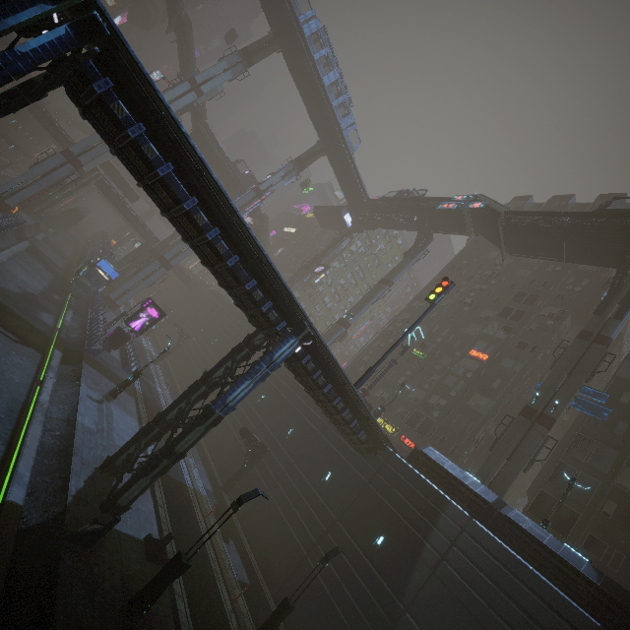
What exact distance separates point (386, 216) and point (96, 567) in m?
51.3

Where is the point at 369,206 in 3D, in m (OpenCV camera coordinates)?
(9.37, -18.66, 54.03)

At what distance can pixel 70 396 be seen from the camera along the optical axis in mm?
19125

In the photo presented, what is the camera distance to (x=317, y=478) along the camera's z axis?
24.3 metres

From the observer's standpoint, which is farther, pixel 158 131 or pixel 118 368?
pixel 118 368

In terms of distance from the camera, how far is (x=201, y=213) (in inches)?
480

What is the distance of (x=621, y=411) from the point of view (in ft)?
86.8

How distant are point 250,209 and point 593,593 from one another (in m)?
51.8

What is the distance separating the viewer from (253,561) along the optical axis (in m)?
21.5

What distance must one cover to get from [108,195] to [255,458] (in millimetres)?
52675

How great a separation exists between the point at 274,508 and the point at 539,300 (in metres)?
37.7

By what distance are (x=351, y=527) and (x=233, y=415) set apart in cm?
1720

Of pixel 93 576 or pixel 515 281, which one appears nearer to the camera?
pixel 93 576

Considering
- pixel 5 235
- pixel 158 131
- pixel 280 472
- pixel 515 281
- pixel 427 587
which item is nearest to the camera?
pixel 158 131

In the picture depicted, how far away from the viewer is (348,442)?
24.2m

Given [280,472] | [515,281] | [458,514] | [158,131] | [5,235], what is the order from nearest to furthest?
[158,131] → [458,514] → [280,472] → [5,235] → [515,281]

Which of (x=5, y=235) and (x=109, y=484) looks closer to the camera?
(x=109, y=484)

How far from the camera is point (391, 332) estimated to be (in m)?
46.1

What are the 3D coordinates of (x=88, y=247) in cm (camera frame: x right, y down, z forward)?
(-4180, -1242, 5803)

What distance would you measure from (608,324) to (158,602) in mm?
35741

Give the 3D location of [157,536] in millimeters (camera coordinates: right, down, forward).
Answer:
(-7574, 10642, 15102)

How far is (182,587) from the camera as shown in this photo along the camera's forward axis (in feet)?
45.8

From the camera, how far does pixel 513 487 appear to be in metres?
44.7
